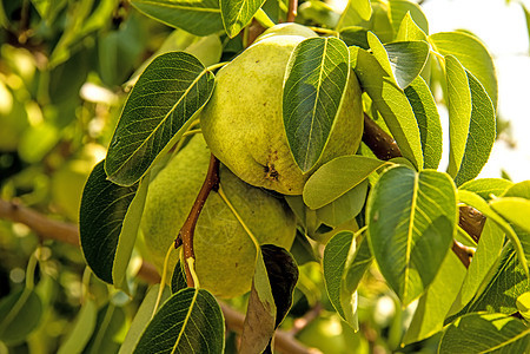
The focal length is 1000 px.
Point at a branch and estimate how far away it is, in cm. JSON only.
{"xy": [391, 151], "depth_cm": 50.0}
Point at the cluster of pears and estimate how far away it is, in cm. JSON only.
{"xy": [243, 168], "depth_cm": 48.1}
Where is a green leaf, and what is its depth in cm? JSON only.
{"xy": [411, 227], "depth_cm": 38.6}
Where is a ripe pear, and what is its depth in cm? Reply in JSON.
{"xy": [262, 115], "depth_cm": 46.4}
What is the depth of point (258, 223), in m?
0.525
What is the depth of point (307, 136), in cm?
43.7
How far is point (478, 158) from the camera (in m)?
0.474
